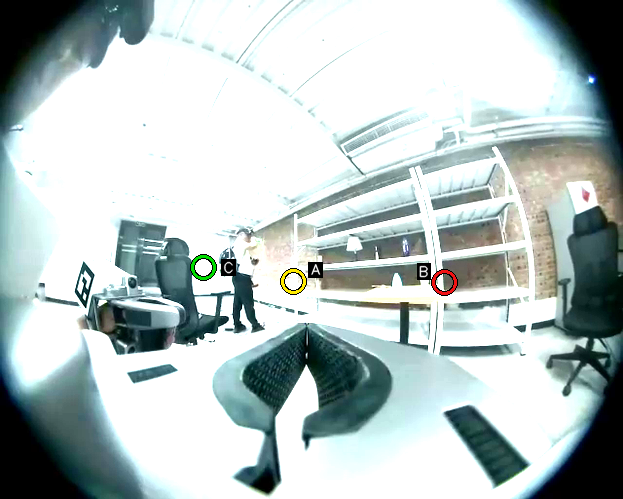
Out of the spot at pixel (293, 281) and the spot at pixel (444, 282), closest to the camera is the spot at pixel (444, 282).
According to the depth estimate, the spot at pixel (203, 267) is 16.4 feet from the camera.
